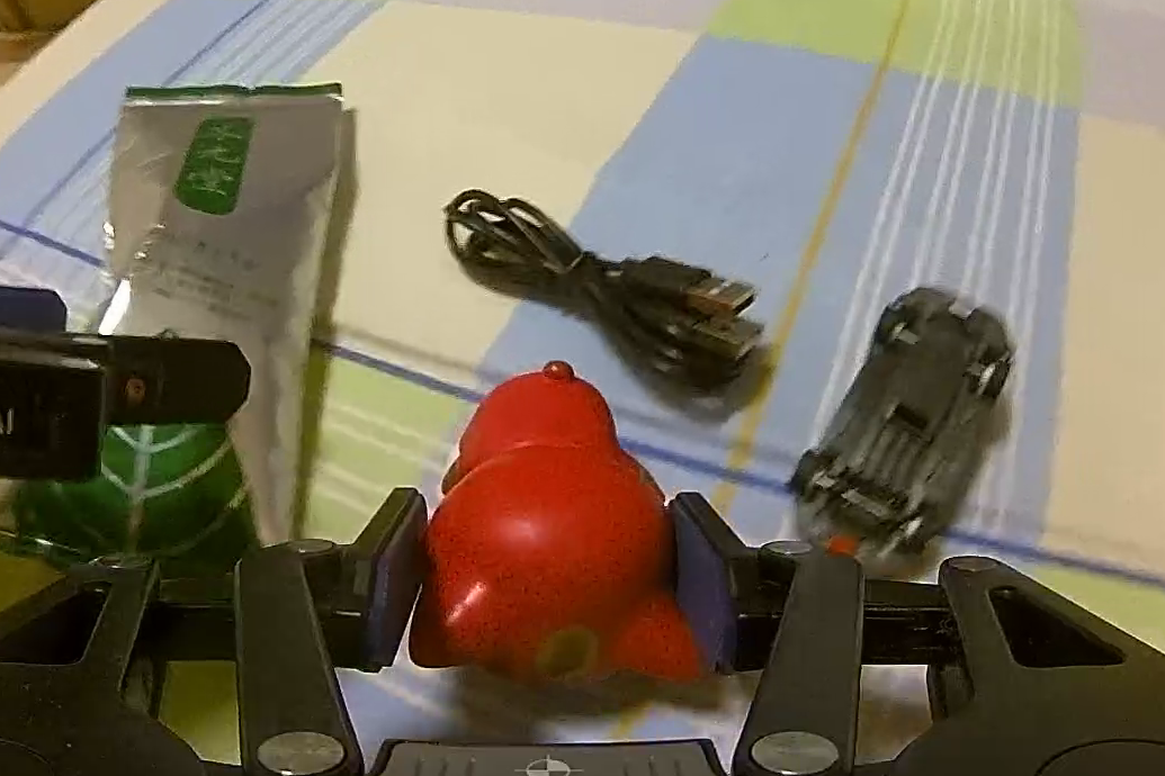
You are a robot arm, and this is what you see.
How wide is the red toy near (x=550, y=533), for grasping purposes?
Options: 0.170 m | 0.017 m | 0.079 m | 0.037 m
0.037 m
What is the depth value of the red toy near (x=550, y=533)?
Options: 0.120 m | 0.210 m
0.120 m
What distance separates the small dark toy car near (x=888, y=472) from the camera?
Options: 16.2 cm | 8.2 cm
16.2 cm
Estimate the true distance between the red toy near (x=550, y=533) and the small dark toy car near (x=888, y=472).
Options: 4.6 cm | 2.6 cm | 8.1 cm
8.1 cm
